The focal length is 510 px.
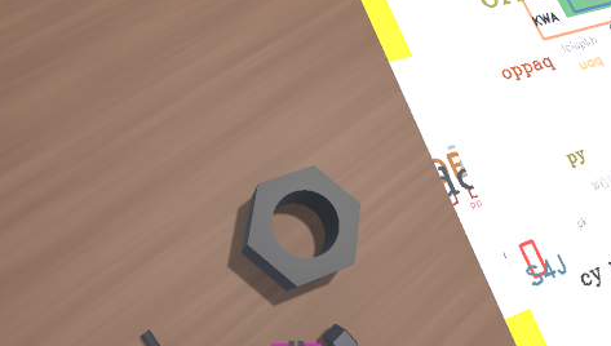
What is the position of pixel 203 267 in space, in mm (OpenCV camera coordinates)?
(-32, 29, 158)

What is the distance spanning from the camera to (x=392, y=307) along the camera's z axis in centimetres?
16.7

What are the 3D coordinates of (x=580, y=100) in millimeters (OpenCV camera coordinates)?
(111, -30, 210)

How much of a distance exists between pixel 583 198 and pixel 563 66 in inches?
2.21

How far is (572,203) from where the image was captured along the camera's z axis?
194mm

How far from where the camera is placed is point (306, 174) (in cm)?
15.6

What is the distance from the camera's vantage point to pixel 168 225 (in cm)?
15.9

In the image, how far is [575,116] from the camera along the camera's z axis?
0.678ft

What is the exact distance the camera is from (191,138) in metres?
0.169

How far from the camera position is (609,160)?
204mm

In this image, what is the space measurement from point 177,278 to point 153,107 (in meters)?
0.057

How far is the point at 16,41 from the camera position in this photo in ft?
0.543

